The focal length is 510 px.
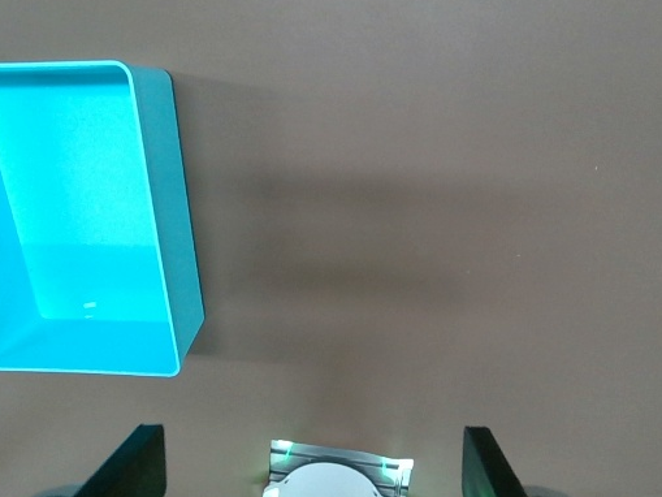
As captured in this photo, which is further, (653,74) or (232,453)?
(232,453)

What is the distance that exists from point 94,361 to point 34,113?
28.2 centimetres

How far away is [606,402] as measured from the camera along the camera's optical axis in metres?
0.609

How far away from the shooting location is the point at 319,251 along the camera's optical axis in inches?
22.95

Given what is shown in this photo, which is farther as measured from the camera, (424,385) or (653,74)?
(424,385)

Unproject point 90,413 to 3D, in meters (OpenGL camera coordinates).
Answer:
(-0.336, -0.230, -0.714)

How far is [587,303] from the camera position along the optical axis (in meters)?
0.566

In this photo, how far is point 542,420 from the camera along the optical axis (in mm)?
630

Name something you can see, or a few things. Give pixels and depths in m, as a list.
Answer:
- bin (73, 216): 0.604 m

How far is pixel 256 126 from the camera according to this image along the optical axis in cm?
53.9

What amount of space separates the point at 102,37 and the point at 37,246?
0.877 feet

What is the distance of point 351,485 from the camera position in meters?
0.667

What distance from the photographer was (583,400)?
24.08 inches

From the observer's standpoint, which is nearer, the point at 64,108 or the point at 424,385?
the point at 64,108

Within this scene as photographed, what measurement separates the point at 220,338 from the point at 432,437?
0.305 metres

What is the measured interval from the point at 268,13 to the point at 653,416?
649mm

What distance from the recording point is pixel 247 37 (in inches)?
20.01

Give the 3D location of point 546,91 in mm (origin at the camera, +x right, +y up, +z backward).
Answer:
(215, 156, -491)
